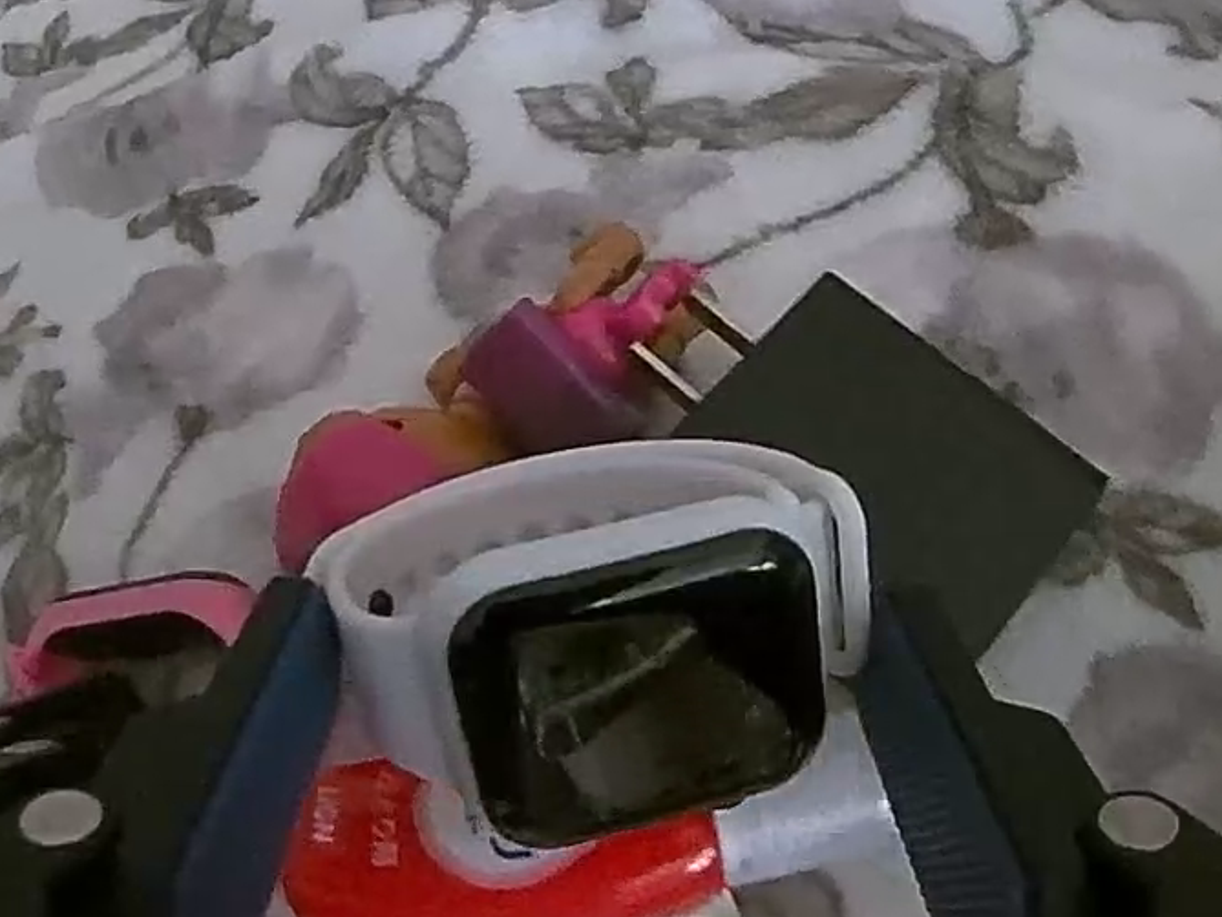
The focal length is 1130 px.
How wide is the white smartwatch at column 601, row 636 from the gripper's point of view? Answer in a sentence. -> A gripper closing on the white smartwatch at column 601, row 636 needs an opening of about 5.1cm.
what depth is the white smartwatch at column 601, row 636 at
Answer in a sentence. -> The camera sees the white smartwatch at column 601, row 636 at a depth of 9.9cm.
